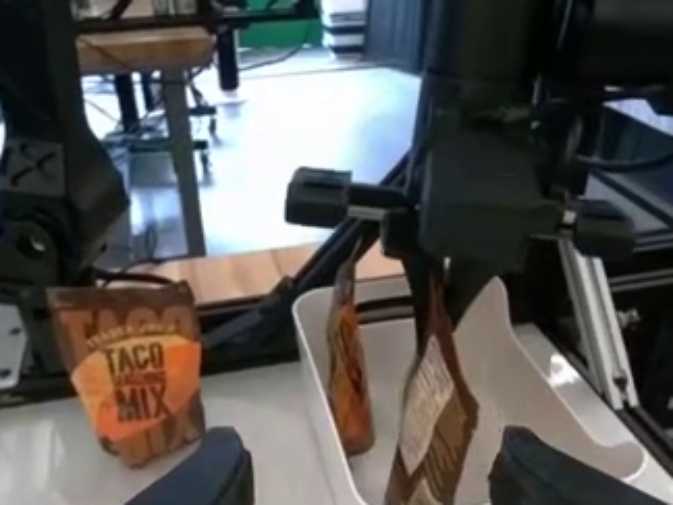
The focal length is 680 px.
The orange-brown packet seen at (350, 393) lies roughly 28.1 centimeters from the fingertips.
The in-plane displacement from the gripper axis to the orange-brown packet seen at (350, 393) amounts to 1.3 centimeters to the right and 10.3 centimeters down.
